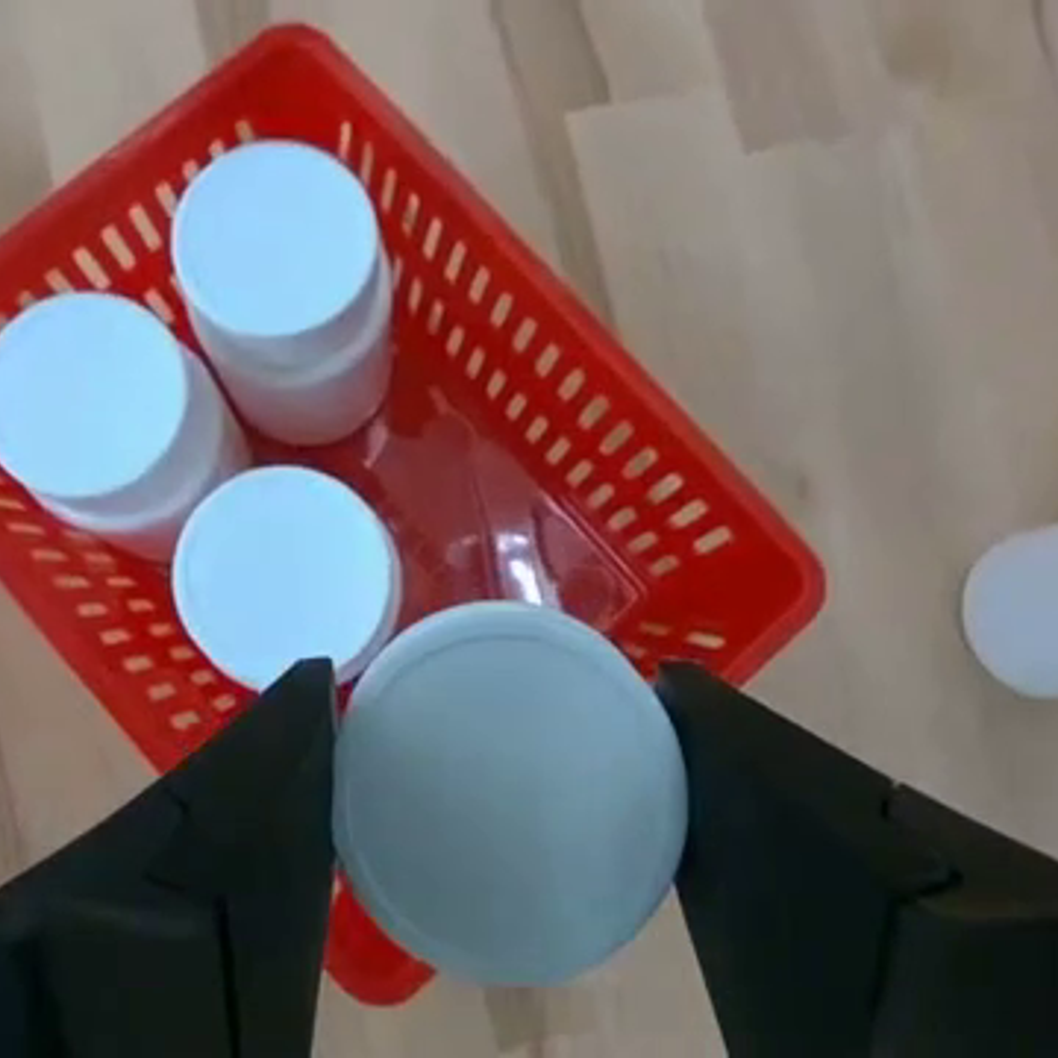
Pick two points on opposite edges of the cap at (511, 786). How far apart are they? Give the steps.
Real size ≈ 3.6 cm
Opposite edges: (511, 603), (511, 983)
Apparent size = 983 - 603 = 380 px
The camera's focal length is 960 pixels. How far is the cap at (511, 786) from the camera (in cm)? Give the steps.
Distance from the camera = focal length · real size / apparent size = 960 · 3.6 / 380 = 9.1 cm
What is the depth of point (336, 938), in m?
0.165
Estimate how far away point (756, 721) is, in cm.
8.9
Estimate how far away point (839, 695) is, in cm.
22.6
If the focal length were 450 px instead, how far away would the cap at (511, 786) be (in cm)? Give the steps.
Distance from the camera = focal length · real size / apparent size = 450 · 3.6 / 380 = 4.3 cm
